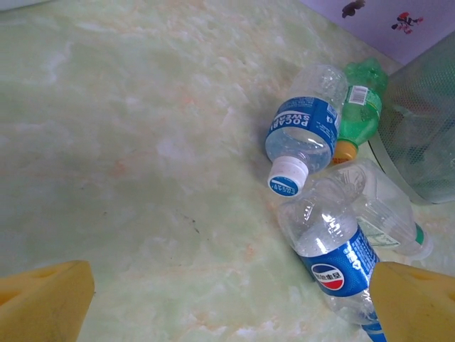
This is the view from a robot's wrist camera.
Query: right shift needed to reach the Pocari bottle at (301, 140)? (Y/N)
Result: Y.
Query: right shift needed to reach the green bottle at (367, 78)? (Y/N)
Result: Y.
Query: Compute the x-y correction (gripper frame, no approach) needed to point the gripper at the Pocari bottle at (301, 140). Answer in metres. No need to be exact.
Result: You'd move 0.06 m right and 0.02 m down.
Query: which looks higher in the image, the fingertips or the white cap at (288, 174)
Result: In the image, the white cap at (288, 174) appears higher than the fingertips.
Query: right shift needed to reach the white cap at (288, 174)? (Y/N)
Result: Y.
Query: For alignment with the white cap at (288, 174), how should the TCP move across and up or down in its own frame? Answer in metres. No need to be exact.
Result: Go 0.05 m right and 0.04 m down.
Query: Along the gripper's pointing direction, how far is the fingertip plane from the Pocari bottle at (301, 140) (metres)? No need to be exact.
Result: Approximately 0.15 m.
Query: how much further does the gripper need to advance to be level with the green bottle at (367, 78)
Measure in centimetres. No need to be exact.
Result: Around 30 cm forward.
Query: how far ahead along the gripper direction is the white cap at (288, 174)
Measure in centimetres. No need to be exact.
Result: About 13 cm, forward only.
